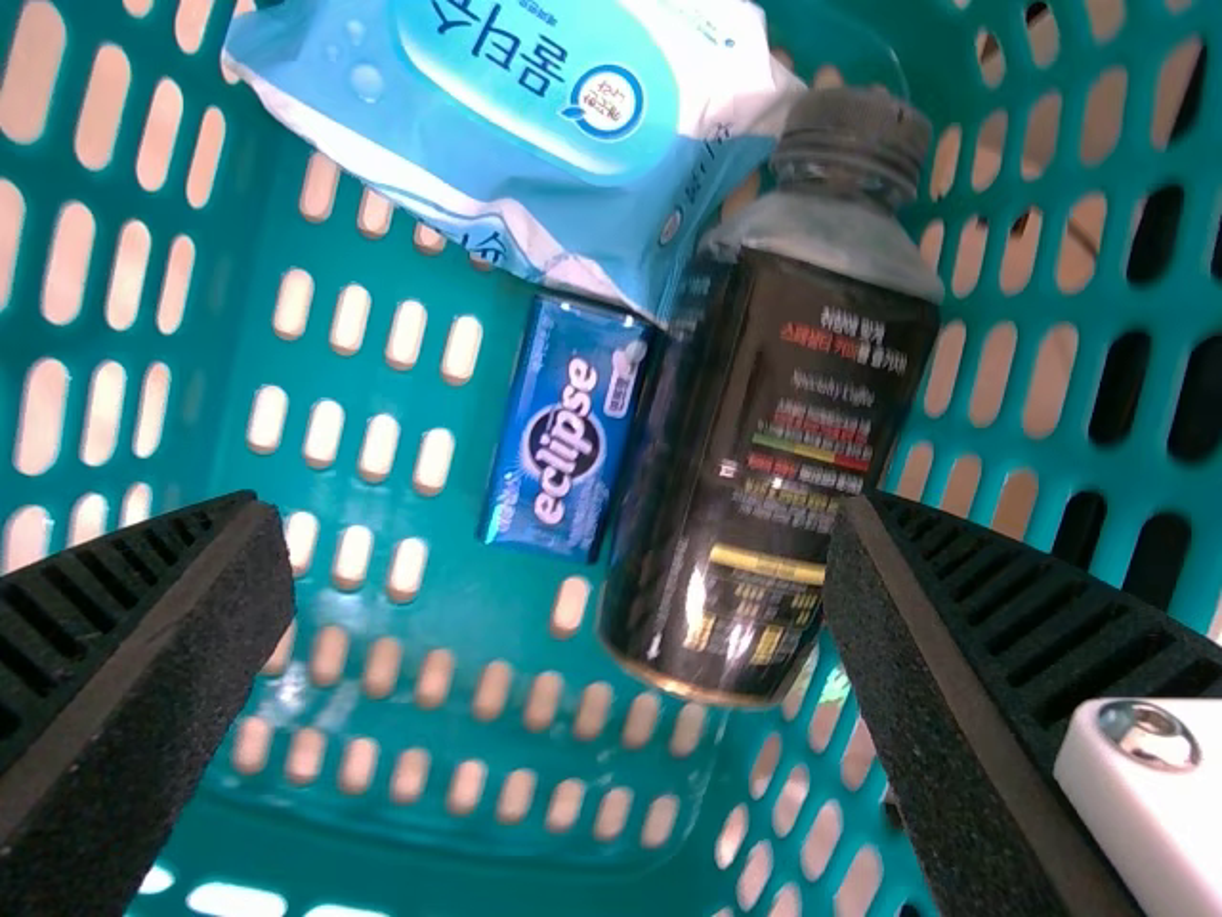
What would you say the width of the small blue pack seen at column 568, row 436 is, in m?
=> 0.037 meters
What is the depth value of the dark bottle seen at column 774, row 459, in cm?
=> 18.6 centimeters
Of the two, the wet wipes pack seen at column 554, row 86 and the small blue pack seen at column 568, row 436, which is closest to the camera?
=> The wet wipes pack
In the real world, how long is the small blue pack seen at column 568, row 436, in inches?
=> 2.9 inches
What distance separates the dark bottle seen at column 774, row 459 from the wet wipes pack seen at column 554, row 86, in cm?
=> 11.0 centimeters
